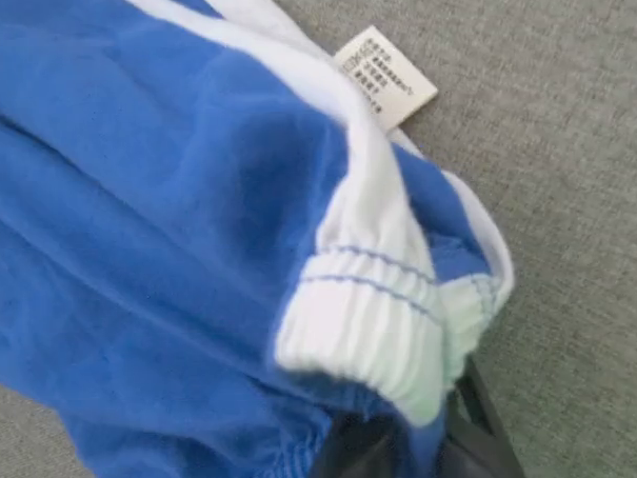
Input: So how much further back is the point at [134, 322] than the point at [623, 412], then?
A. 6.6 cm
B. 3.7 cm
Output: B
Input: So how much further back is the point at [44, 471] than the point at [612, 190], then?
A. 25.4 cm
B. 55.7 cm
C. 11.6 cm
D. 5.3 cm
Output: D
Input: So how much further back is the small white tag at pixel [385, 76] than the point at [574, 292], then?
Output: 3.1 cm
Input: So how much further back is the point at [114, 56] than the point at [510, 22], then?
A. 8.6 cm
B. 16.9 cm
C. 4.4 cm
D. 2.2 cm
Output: D
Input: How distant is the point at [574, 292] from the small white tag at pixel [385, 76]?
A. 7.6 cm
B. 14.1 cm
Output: A
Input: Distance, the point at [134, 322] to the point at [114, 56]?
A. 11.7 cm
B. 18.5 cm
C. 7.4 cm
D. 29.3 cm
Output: C
